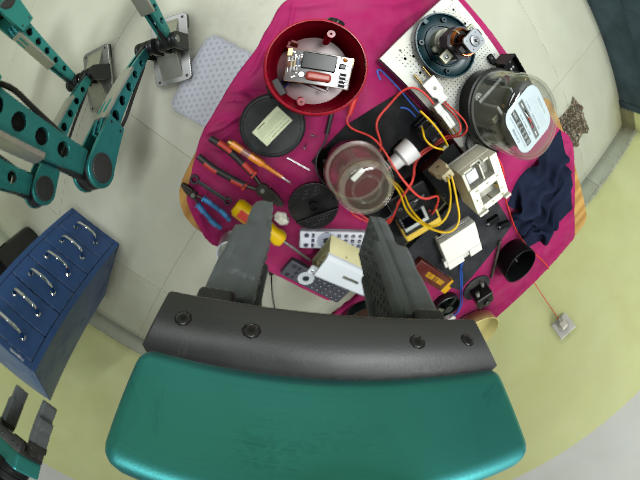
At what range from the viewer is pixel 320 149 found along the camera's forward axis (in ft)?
1.22

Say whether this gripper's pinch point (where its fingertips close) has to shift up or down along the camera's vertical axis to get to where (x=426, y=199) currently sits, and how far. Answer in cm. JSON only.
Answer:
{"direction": "up", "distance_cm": 5.5}

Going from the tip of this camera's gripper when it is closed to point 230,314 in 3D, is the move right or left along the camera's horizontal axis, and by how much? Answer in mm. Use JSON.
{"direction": "left", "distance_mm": 22}

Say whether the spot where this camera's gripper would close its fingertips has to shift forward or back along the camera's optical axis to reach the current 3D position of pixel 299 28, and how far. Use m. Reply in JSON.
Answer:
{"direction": "forward", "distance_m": 0.023}

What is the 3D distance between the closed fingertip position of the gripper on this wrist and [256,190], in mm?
271

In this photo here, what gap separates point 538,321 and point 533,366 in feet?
0.64

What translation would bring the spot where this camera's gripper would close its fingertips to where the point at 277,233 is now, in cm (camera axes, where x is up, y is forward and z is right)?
(0.4, 27.3, -6.9)

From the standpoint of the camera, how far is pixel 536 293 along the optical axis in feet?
2.85

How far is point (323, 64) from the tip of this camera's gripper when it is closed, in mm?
148

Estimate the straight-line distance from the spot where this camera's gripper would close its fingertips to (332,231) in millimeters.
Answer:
295

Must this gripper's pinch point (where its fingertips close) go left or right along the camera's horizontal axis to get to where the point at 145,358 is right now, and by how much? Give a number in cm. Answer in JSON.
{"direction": "left", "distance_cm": 3.8}

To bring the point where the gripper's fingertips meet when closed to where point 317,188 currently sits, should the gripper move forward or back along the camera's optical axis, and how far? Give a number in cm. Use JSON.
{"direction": "forward", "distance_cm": 24.1}

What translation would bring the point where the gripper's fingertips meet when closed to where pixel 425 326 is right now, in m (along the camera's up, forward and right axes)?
(-0.031, -0.085, 0.031)

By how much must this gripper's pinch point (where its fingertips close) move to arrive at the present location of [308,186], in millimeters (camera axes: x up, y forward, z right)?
(75, 238, -17)

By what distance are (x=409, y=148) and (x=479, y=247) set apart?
0.856 feet

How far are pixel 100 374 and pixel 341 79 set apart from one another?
59.82 inches

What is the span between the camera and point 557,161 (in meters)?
0.38

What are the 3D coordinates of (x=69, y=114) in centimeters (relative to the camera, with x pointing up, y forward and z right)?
(31.6, 38.4, -63.1)

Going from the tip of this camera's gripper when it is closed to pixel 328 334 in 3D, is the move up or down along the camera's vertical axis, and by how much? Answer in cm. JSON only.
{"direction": "down", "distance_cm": 3.0}

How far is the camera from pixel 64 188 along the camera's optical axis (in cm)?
67.3
